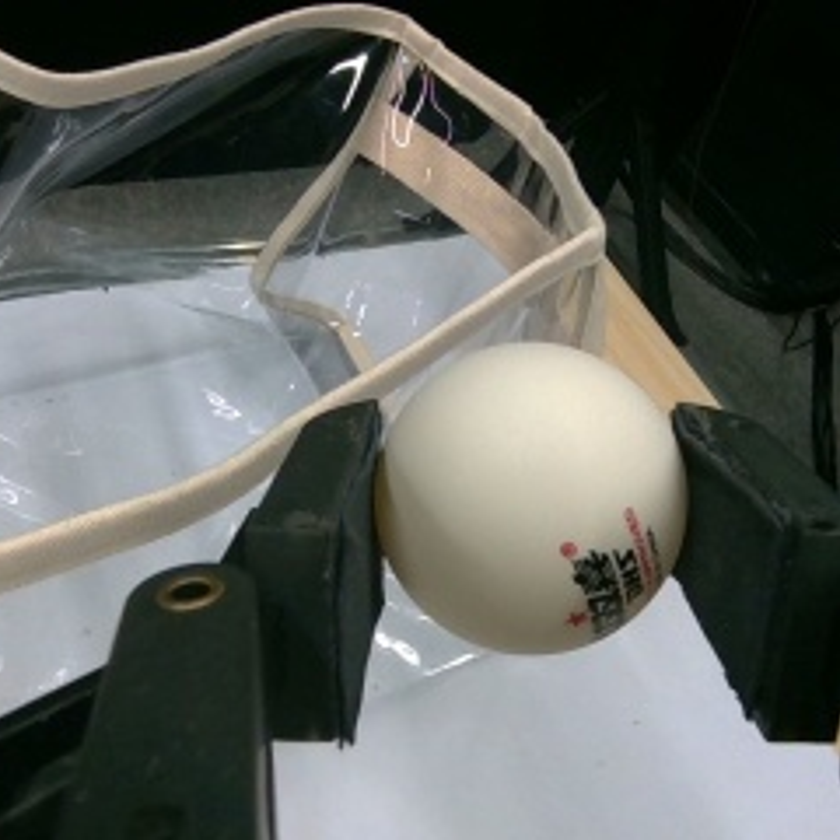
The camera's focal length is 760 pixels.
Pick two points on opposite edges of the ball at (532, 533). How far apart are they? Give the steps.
Physical size ≈ 3.7 cm
Opposite edges: (532, 344), (532, 652)
Apparent size = 652 - 344 = 308 px
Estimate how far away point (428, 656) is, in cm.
33.5
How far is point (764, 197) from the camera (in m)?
1.471
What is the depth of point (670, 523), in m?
0.087
